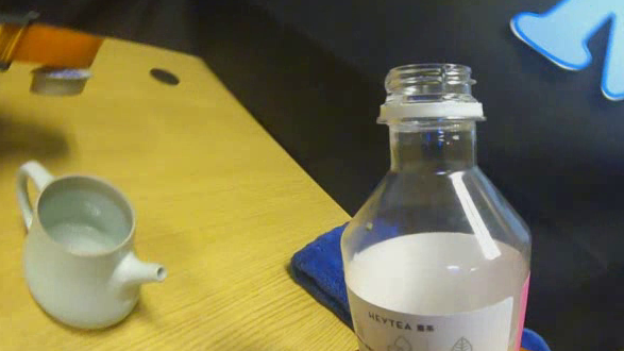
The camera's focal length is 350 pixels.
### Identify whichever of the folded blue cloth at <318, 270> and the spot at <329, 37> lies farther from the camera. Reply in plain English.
The farther one is the spot at <329, 37>.

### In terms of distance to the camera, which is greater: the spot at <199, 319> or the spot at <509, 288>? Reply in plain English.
The farther one is the spot at <199, 319>.

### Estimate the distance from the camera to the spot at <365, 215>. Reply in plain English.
98 millimetres or so.

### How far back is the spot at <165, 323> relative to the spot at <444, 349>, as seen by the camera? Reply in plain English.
123 millimetres behind.

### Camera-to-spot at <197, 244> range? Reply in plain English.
About 283 millimetres from the camera.

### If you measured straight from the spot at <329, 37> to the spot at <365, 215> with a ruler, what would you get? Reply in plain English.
approx 418 millimetres

